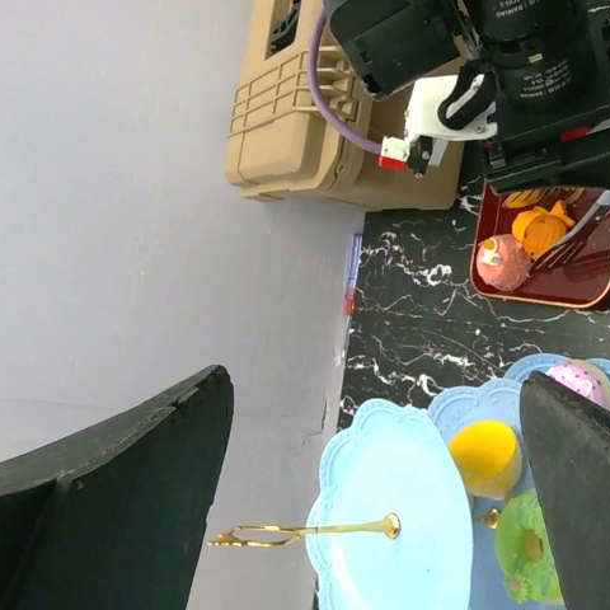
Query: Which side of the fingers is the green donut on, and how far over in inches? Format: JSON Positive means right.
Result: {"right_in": 3.7}
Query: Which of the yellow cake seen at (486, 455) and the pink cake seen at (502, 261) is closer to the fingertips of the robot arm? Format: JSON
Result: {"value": "yellow cake"}
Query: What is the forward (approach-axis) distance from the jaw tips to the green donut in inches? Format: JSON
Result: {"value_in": 1.0}
